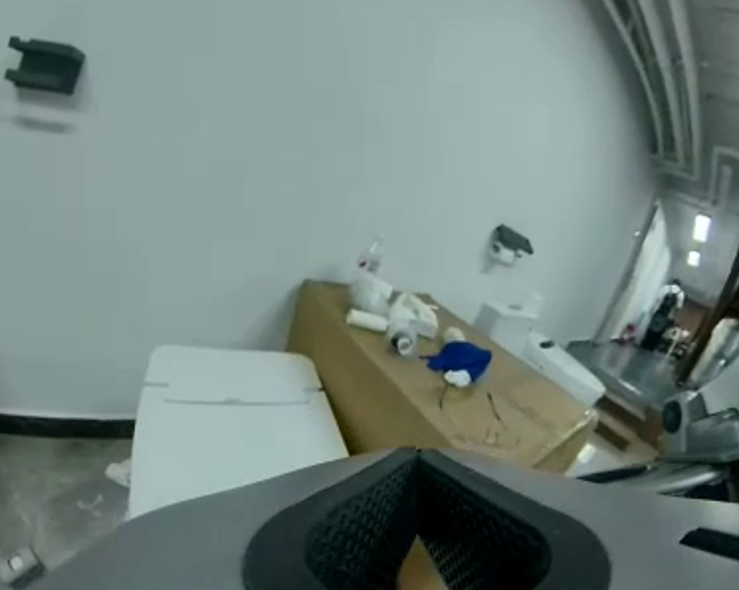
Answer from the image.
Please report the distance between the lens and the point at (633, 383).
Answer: 233.3 centimetres, roughly.
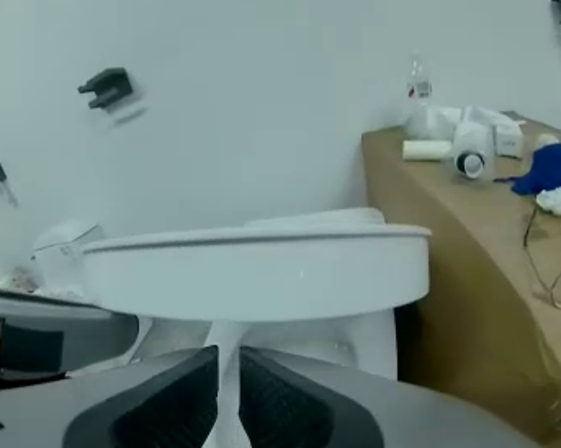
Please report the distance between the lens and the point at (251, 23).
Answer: 63.4 centimetres, roughly.
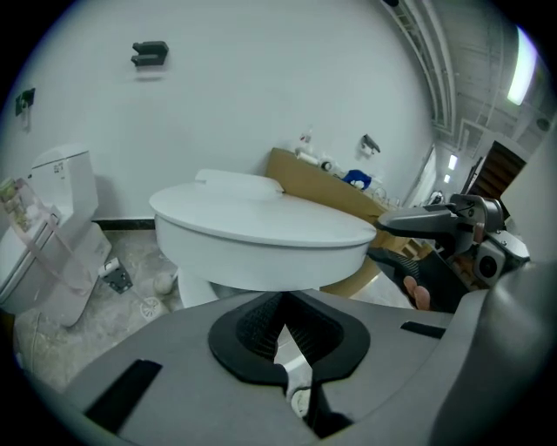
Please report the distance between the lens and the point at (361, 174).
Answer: 54.6 centimetres, roughly.
